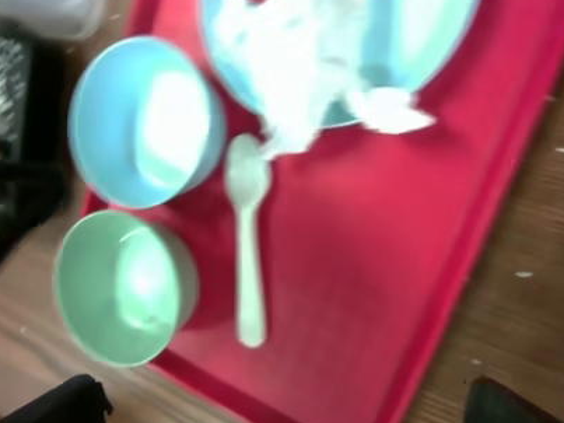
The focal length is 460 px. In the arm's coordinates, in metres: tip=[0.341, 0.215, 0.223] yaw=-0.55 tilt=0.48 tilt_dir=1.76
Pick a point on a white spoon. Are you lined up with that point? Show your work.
White spoon: at (247, 261)
Going straight down, the gripper lands at: (395, 258)
Offset right in the image: about -0.107 m
Offset up in the image: about -0.007 m
Image right, in the arm's axes = (cos(yaw), sin(yaw)) = (cos(-0.55), sin(-0.55)) = (0.853, -0.523)
Image up, in the arm's axes = (-sin(yaw), cos(yaw)) = (0.523, 0.853)
Move = offset right * image right + offset up * image up = -0.107 * (0.853, -0.523) + (-0.007) * (0.523, 0.853) = (-0.095, 0.050) m
Goal = tip + move = (0.341, 0.215) + (-0.095, 0.050) = (0.246, 0.265) m
Distance to move = sqrt((-0.095)^2 + 0.050^2) = 0.107 m
Lined up (within 0.02 m)? 0.107 >= 0.02, so no
